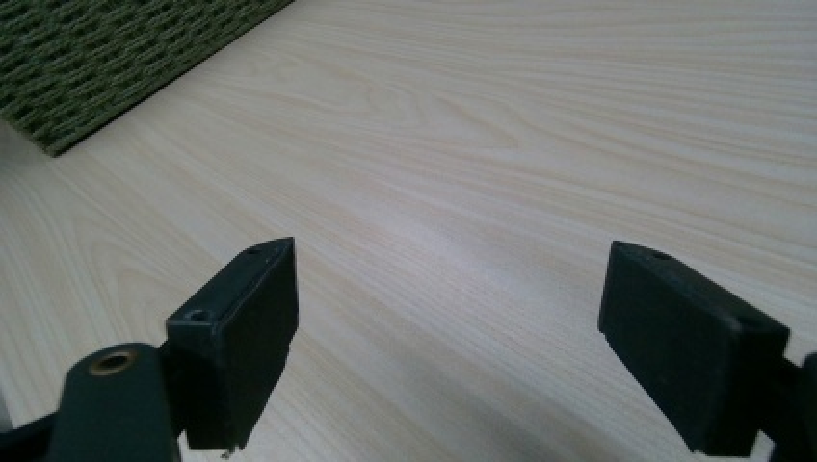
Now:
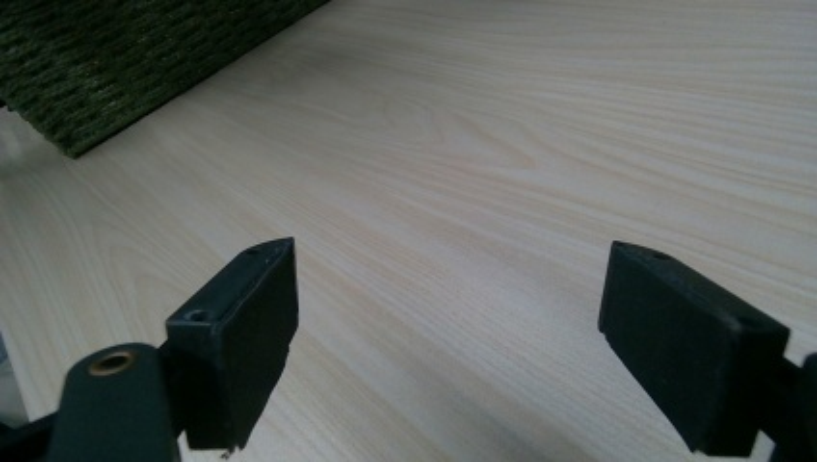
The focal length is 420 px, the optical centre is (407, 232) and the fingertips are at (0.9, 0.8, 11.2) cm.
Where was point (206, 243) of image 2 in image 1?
[189, 237]
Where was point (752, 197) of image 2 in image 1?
[737, 168]
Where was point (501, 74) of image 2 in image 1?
[484, 55]
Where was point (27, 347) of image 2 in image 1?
[9, 347]
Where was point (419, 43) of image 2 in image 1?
[401, 28]
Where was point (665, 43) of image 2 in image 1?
[650, 18]
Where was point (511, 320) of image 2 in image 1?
[496, 300]
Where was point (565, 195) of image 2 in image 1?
[550, 173]
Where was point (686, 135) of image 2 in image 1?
[672, 109]
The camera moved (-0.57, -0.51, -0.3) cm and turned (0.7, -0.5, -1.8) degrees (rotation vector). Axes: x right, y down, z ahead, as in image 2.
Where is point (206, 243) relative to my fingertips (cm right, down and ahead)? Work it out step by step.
Same point in image 1: (189, 237)
Lens distortion: small
Without the rotation = (189, 237) rotated by (-0.7, 0.5, 1.8) degrees = (193, 235)
Shift in x = 193 - 206 = -13 px
Pixels from centre = 193 - 407 = -214 px
Depth = (focal length × move right - pixels from centre × move ahead) / shift = (420 × (-0.57) - (-214) × (-0.3)) / (-13) = (-239.4 - 64.2) / (-13) = -303.6 / (-13) = 23.4 cm
Right of the camera = (x - centre x) × depth / focal length = (206 - 407) × 23.4 / 420 = -11.2 cm
Down from the camera = (y - centre y) × depth / focal length = (243 - 232) × 23.4 / 420 = 0.6 cm
From the fingertips = (right, down, depth) - fingertips = (-11.2, 0.6, 23.4) - (0.9, 0.8, 11.2) = (-12.1, -0.2, 12.2) cm
Is that point where the fingertips would close? no
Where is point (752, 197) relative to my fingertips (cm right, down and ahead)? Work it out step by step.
Same point in image 1: (737, 168)
Lens distortion: small
Without the rotation = (737, 168) rotated by (-0.7, 0.5, 1.8) degrees = (744, 183)
Shift in y = 183 - 197 = -14 px
Pixels from centre = 183 - 232 = -49 px
Depth = (focal length × move down - pixels from centre × move ahead) / shift = (420 × (-0.51) - (-49) × (-0.3)) / (-14) = (-214.2 - 14.7) / (-14) = -228.9 / (-14) = 16.4 cm
Right of the camera ≈ 13.7 cm
Down from the camera ≈ -1.4 cm
From the fingertips = (right, down, depth) - fingertips = (13.7, -1.4, 16.4) - (0.9, 0.8, 11.2) = (12.8, -2.2, 5.2) cm
Is that point where the fingertips would close? no
